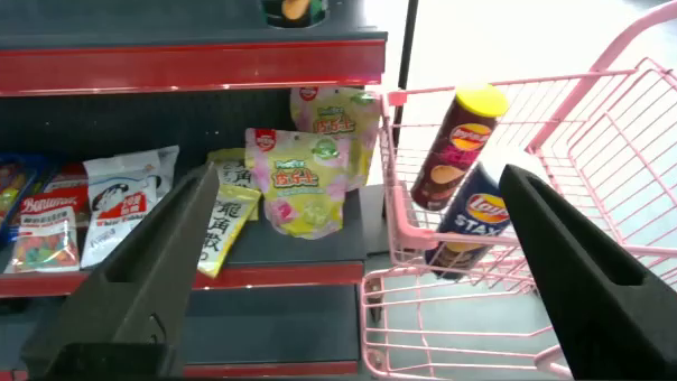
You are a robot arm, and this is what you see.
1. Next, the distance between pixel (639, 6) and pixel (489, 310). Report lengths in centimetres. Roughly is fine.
That's roughly 278 centimetres.
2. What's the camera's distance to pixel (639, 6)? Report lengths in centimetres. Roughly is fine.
Its depth is about 264 centimetres.
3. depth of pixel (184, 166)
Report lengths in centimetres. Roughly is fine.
79 centimetres, roughly.
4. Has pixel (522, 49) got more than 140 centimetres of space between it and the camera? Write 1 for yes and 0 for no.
1
